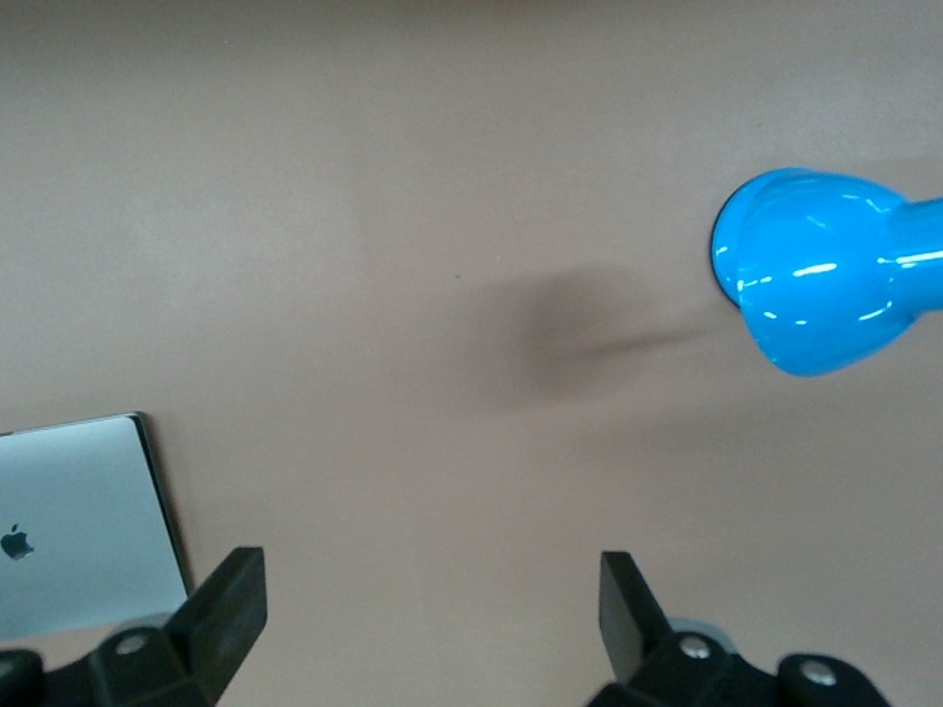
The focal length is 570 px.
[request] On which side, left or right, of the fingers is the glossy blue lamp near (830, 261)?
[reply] right
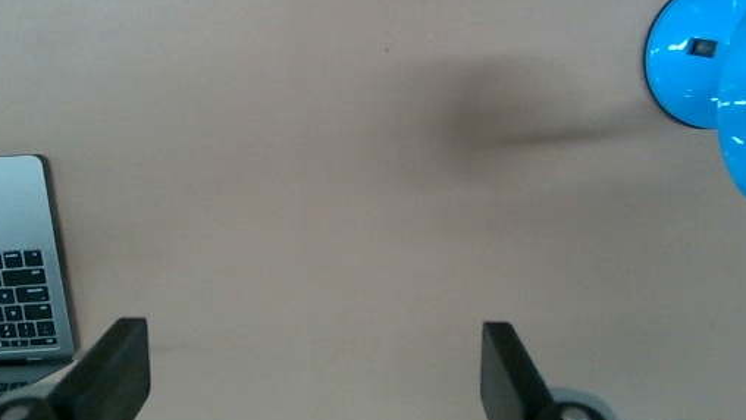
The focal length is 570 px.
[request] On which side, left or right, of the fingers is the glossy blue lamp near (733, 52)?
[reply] right
